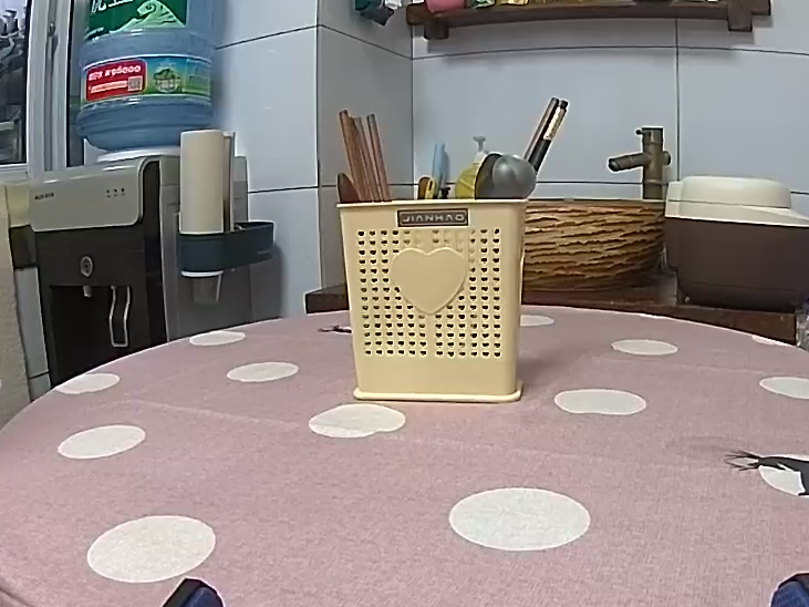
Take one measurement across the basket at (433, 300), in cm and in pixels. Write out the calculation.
True size ≈ 13.2 cm
Opposite edges: (349, 300), (519, 300)
Size in the image = 519 − 349 = 170 px
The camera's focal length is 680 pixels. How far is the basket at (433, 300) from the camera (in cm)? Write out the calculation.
Distance from the camera = focal length × true size / size in the image = 680 × 13.2 / 170 = 52.8 cm
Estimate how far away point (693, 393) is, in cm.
55.3
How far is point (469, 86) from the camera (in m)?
1.42
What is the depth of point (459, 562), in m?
0.30
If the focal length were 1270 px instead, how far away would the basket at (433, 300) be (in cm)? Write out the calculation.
Distance from the camera = focal length × true size / size in the image = 1270 × 13.2 / 170 = 98.6 cm
